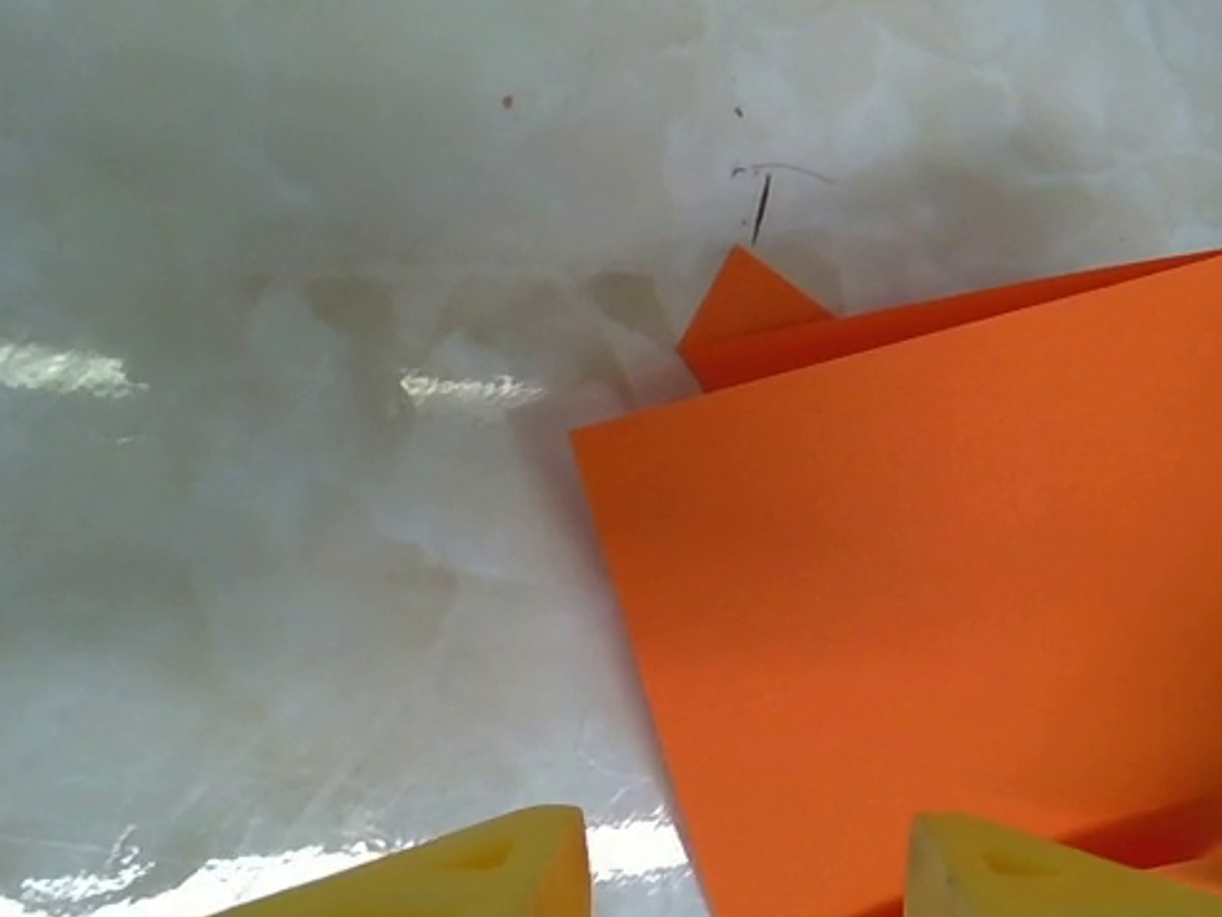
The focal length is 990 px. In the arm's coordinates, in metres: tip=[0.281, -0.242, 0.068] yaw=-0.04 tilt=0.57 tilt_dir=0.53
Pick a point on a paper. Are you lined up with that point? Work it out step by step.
Paper: at (922, 562)
Where the gripper would land: (569, 680)
Gap right in the image ≈ 0.042 m
Gap up in the image ≈ 0.019 m
Image right, in the arm's axes = (cos(yaw), sin(yaw)) = (cos(-0.04), sin(-0.04)) = (0.999, -0.040)
Image up, in the arm's axes = (-sin(yaw), cos(yaw)) = (0.040, 0.999)
Move = gap right × image right + gap up × image up = 0.042 × (0.999, -0.040) + 0.019 × (0.040, 0.999) = (0.043, 0.017) m
New position = tip + move = (0.281, -0.242) + (0.043, 0.017) = (0.324, -0.225) m
Distance to move = √(0.043² + 0.017²) = 0.046 m
Lined up (within 0.02 m)? 0.046 ≥ 0.02, so no
